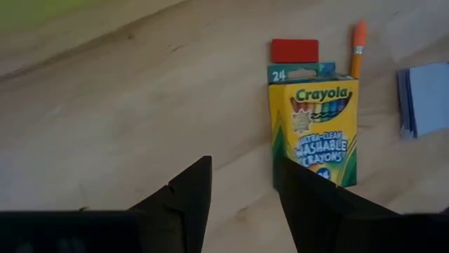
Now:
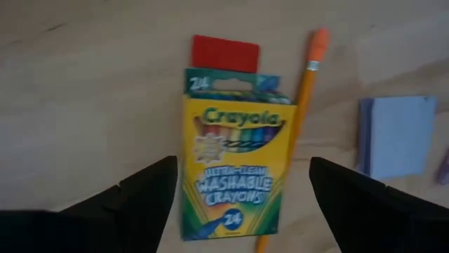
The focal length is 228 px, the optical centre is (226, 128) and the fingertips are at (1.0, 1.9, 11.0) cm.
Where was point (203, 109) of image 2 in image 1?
[296, 91]
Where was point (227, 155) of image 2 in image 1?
[314, 125]
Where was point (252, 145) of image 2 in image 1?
[330, 114]
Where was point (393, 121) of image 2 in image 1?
[426, 85]
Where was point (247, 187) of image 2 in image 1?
[330, 149]
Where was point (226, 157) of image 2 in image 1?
[313, 126]
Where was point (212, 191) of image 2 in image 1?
[306, 155]
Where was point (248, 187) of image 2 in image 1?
[330, 149]
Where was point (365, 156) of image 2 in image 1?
[409, 116]
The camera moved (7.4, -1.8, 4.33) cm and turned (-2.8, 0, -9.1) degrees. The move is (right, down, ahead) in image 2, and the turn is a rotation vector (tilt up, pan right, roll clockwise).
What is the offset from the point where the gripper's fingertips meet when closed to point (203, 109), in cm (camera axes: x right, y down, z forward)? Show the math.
Same point in image 1: (296, 91)
Lens distortion: small
Corrected for the turn = (296, 91) rotated by (2.8, 0, 9.1) degrees = (302, 91)
Parallax in x = 302 − 203 = 99 px
Pixels from centre = 302 − 226 = 76 px
Depth = (focal length × move right − pixels from centre × move ahead) / parallax = (228 × 7.4 − 76 × 4.33) / 99 = (1687.2 − 329.08) / 99 = 1358.12 / 99 = 13.7 cm
Right of the camera = (x − centre x) × depth / focal length = (203 − 226) × 13.7 / 228 = -1.4 cm
Down from the camera = (y − centre y) × depth / focal length = (109 − 128) × 13.7 / 228 = -1.1 cm
From the fingertips = (right, down, depth) − fingertips = (-1.4, -1.1, 13.7) − (1.0, 1.9, 11.0) = (-2.4, -3.0, 2.7) cm
Would closing now pinch that exact spot? no
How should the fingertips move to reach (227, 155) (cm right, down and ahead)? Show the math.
Same point in image 1: (314, 125)
Lens distortion: small
Corrected for the turn = (314, 125) rotated by (2.8, 0, 9.1) degrees = (314, 128)
Parallax in x = 314 − 227 = 87 px
Pixels from centre = 314 − 226 = 88 px
Depth = (focal length × move right − pixels from centre × move ahead) / parallax = (228 × 7.4 − 88 × 4.33) / 87 = (1687.2 − 381.04) / 87 = 1306.16 / 87 = 15.0 cm
Right of the camera = (x − centre x) × depth / focal length = (227 − 226) × 15.0 / 228 = 0.1 cm
Down from the camera = (y − centre y) × depth / focal length = (155 − 128) × 15.0 / 228 = 1.8 cm
From the fingertips = (right, down, depth) − fingertips = (0.1, 1.8, 15.0) − (1.0, 1.9, 11.0) = (-0.9, -0.1, 4.0) cm
Would closing now pinch that exact spot? no
